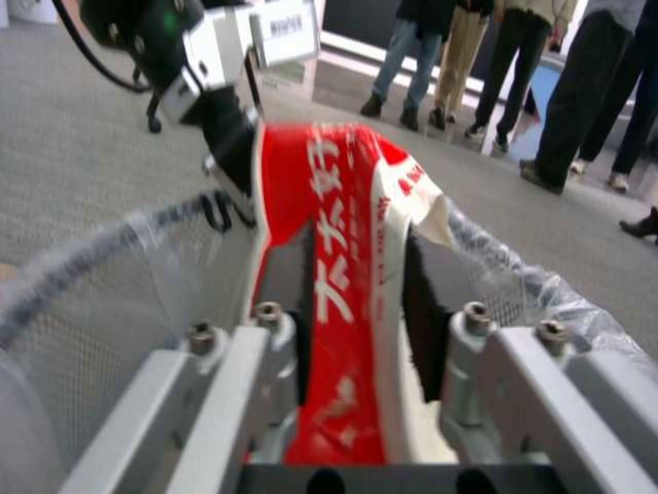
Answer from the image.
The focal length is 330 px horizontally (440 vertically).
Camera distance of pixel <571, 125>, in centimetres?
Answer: 191.0cm
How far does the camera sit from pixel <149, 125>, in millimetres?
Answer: 1303mm
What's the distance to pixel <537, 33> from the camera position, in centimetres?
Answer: 209.9cm
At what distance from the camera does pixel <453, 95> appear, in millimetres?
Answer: 2359mm
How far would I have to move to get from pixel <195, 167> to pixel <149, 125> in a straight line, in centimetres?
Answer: 29.3cm
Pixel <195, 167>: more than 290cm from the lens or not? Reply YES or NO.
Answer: NO
